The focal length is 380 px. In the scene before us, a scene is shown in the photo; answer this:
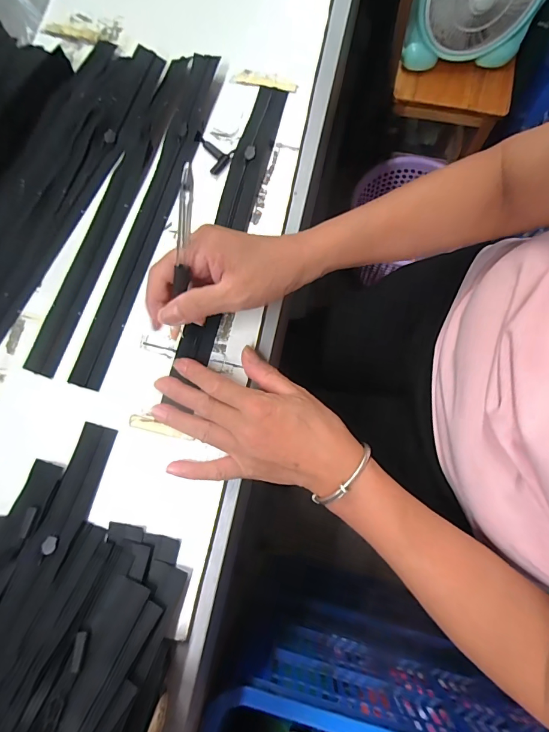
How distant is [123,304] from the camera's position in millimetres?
355

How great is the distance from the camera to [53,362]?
13.74 inches

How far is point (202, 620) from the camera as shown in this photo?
0.312m

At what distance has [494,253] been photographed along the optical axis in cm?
40.9

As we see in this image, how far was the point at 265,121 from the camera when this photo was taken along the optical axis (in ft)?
1.262

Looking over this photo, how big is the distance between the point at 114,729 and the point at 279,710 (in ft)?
0.775

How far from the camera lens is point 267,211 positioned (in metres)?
0.373

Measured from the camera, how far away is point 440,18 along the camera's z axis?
68.5 cm

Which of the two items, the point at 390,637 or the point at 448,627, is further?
the point at 390,637

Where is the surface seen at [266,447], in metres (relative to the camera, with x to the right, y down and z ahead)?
(-0.006, 0.064, 0.303)

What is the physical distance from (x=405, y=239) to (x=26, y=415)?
14.39 inches

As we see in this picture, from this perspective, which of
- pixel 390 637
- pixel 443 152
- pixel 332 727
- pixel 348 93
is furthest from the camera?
pixel 443 152

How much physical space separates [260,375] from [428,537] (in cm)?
18.1

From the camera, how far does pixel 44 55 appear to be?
41.5 centimetres

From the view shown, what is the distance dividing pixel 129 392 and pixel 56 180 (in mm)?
223

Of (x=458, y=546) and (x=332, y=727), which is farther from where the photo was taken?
(x=332, y=727)

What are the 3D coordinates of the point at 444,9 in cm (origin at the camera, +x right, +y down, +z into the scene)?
(29.8, -62.5, 67.4)

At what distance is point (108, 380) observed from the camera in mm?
345

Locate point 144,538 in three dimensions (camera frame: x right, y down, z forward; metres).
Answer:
(-0.106, 0.141, 0.314)

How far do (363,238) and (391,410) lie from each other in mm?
259

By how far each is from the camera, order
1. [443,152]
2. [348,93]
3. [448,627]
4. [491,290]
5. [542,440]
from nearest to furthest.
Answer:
[542,440] → [448,627] → [491,290] → [348,93] → [443,152]

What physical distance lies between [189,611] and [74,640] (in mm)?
82

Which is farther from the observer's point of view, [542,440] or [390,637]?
[390,637]
